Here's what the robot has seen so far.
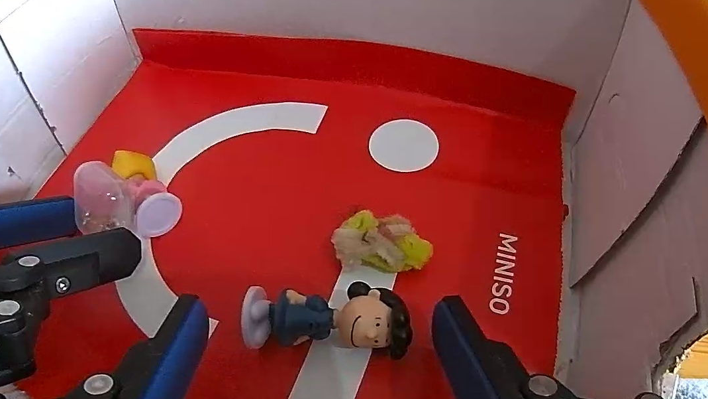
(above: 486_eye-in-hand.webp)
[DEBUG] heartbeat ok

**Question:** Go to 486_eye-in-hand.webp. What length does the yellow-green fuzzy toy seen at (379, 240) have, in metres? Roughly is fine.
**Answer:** 0.04 m.

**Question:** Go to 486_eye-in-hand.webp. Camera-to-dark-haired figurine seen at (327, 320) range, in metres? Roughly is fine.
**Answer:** 0.12 m.

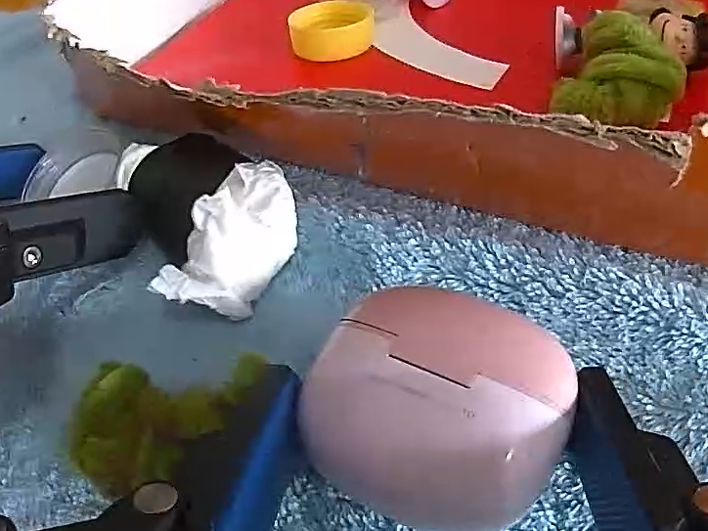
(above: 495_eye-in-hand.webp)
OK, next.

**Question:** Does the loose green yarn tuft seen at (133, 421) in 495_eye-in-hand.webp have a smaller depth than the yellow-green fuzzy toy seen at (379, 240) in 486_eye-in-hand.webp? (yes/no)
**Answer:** Yes.

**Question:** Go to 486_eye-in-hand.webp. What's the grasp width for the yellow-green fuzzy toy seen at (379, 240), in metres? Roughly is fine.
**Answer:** 0.02 m.

